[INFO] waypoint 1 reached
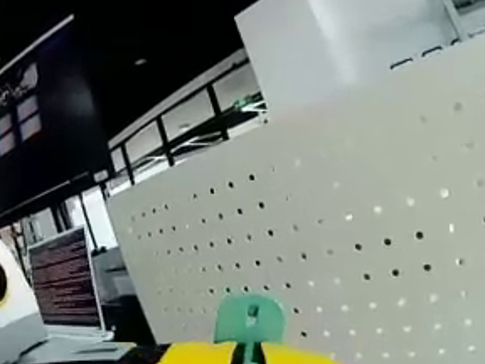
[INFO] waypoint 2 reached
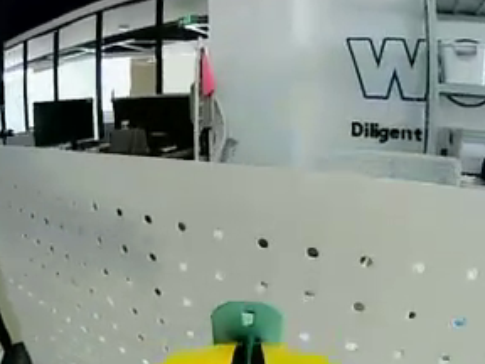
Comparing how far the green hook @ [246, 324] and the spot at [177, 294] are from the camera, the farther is the spot at [177, 294].
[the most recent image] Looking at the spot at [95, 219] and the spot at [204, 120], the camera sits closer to the spot at [95, 219].
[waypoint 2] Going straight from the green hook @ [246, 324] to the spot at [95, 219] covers six inches.
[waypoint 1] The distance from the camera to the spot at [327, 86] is one hundred three inches.
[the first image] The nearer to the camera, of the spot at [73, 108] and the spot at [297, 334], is the spot at [297, 334].
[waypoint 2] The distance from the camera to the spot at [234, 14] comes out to one hundred one inches.
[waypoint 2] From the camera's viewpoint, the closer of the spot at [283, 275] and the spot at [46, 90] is the spot at [283, 275].
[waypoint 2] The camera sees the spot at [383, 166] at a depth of forty-three inches.
